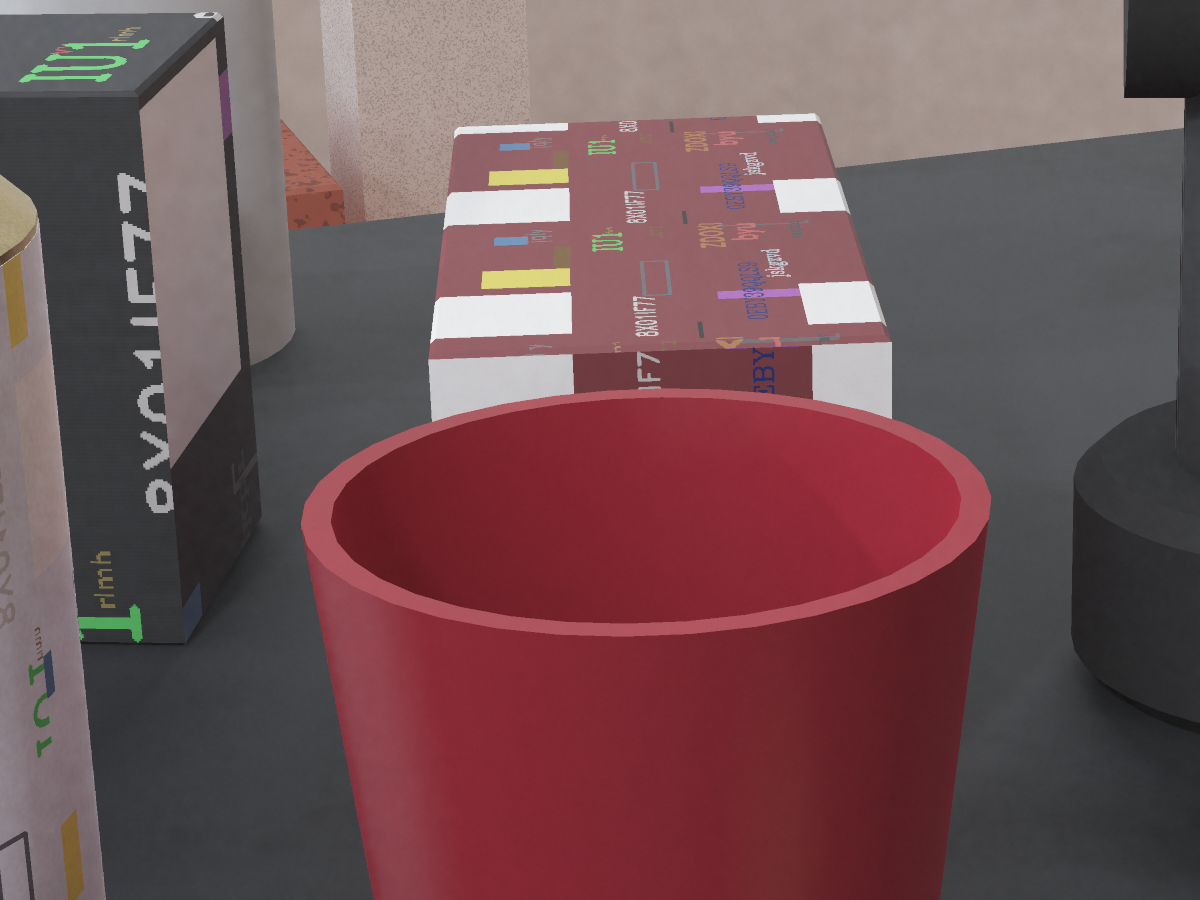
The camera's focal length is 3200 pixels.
Question: What is the distance between pixel [211, 0] and pixel [532, 606], measured point to point in inches?
Answer: about 12.2 in

Question: Could you figure out which of pixel [413, 736] and pixel [211, 0] is farther away?
Answer: pixel [211, 0]

Question: What depth would a depth sensor at the camera report for pixel [532, 606] in inches?
Answer: about 14.1 in

Question: In this picture, how far from the camera is pixel [482, 555] in inches?
Answer: about 13.9 in

Question: Of the two, pixel [902, 6] and pixel [493, 160], which is closest to the camera?
Answer: pixel [493, 160]

Question: What's the straight distance from pixel [493, 160] over to pixel [413, 736] in inches?
Answer: about 9.5 in

Question: Say the depth of pixel [883, 423]. Report lengths in inches.
Answer: about 13.6 in

